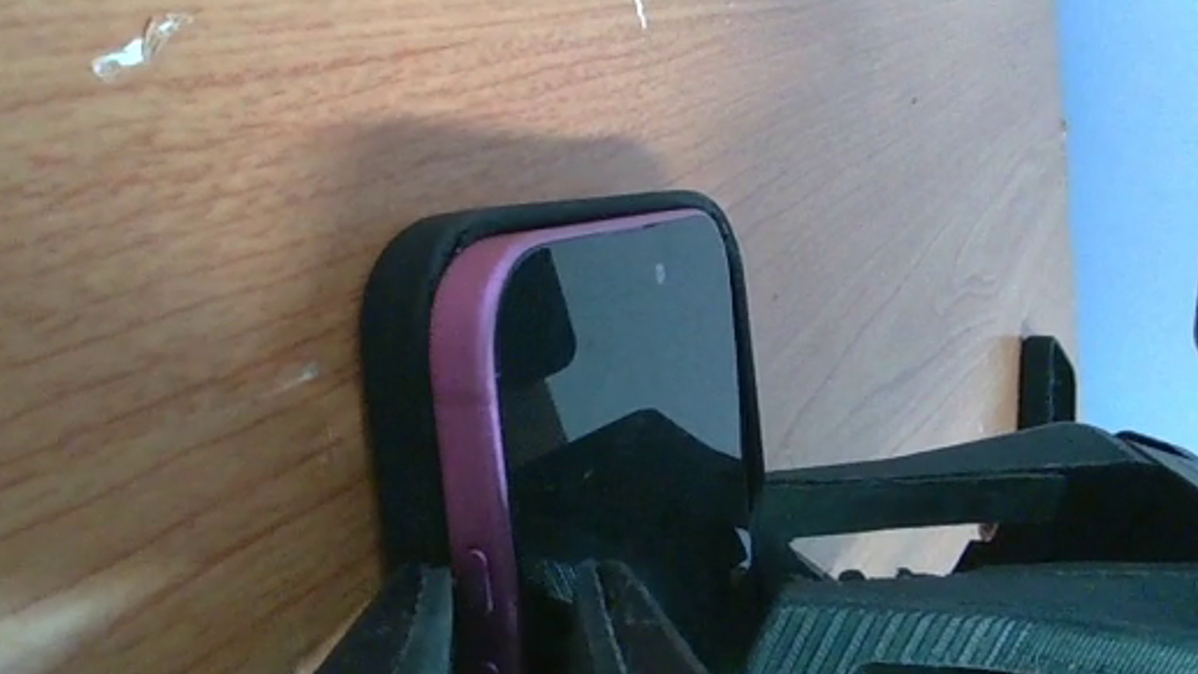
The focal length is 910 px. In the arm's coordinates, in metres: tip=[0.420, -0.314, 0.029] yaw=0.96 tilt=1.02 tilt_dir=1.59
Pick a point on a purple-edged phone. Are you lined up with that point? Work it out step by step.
Purple-edged phone: pixel (578, 330)
Where the gripper would land, going straight down: (512, 619)
Error right in the image ≈ 0.009 m
Error up in the image ≈ 0.031 m
Image right, in the arm's axes = (cos(yaw), sin(yaw)) = (cos(0.96), sin(0.96)) = (0.574, 0.819)
Image up, in the arm's axes = (-sin(yaw), cos(yaw)) = (-0.819, 0.574)
Move = error right × image right + error up × image up = 0.009 × (0.574, 0.819) + 0.031 × (-0.819, 0.574) = (-0.020, 0.025) m
New position = tip + move = (0.420, -0.314) + (-0.020, 0.025) = (0.400, -0.289) m
Length of the move = √((-0.020)² + 0.025²) = 0.032 m
Lined up (within 0.02 m)? 0.032 ≥ 0.02, so no
